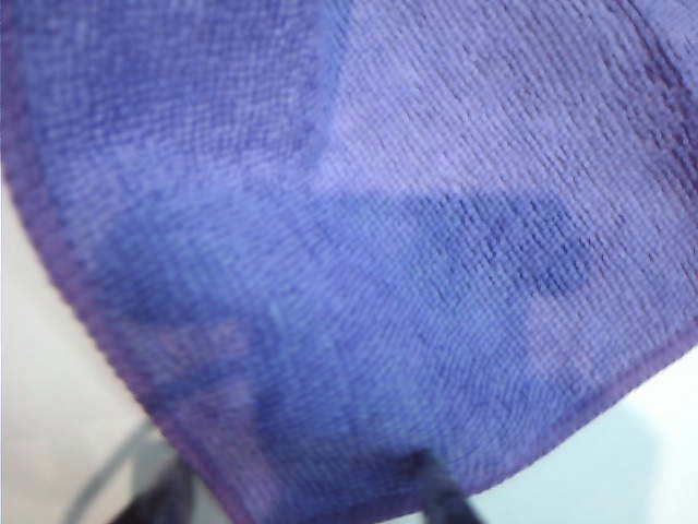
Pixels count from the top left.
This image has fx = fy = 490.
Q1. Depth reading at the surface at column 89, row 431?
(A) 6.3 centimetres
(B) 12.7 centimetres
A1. B

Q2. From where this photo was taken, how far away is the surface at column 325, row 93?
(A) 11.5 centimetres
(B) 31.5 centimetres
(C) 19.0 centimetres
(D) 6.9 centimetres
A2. A

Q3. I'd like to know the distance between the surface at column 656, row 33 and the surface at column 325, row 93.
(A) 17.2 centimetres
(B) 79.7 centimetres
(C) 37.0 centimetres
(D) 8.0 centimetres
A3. D

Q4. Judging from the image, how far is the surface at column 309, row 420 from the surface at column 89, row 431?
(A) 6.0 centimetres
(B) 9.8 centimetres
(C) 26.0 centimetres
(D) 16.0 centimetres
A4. A

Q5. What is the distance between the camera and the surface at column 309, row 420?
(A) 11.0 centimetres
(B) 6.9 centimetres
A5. A

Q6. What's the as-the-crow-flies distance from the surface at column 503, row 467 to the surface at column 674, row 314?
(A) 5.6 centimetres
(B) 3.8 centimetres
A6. A

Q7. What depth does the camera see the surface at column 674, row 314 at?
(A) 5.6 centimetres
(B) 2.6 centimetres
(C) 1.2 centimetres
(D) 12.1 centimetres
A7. D

